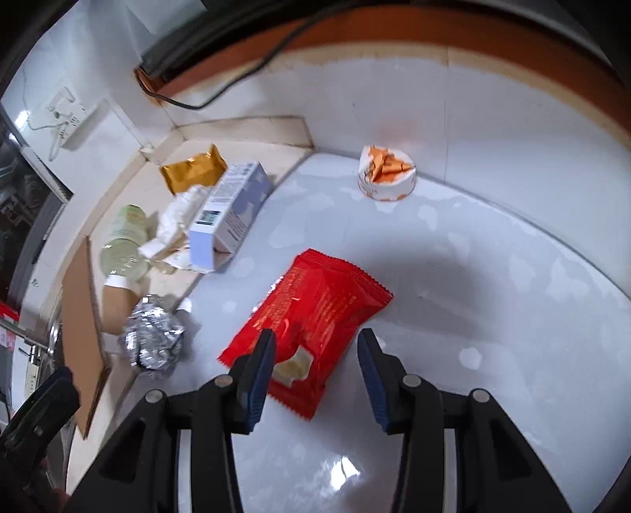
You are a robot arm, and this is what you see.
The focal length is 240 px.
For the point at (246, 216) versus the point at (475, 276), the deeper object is the point at (246, 216).
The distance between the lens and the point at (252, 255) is 20 centimetres.
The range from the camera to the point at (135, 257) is 21 centimetres.
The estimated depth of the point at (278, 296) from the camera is 16 centimetres.
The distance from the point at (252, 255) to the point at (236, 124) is 22 centimetres.
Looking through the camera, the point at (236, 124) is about 29 centimetres away.
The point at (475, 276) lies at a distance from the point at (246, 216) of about 19 centimetres.
